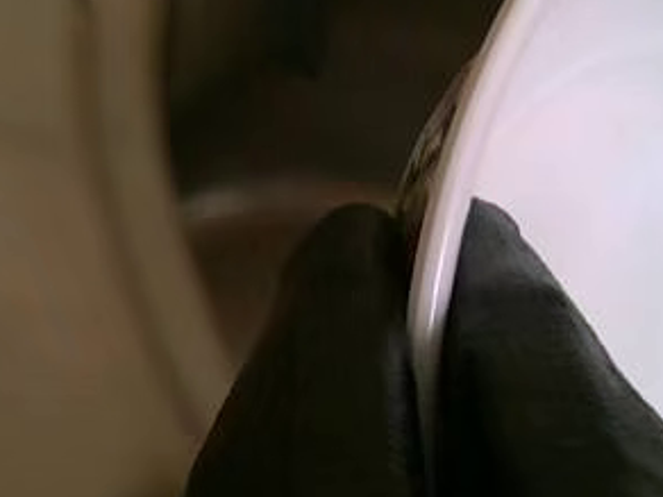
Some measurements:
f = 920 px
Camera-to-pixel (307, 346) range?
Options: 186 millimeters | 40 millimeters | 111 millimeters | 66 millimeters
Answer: 66 millimeters
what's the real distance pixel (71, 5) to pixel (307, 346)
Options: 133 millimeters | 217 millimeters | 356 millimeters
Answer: 133 millimeters
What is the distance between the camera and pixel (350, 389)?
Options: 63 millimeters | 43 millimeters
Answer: 63 millimeters
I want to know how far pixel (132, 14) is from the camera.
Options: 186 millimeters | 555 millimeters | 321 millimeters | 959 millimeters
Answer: 186 millimeters
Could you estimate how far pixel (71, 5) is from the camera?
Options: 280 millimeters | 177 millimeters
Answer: 177 millimeters
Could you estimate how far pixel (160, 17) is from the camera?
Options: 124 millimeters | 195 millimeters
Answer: 195 millimeters
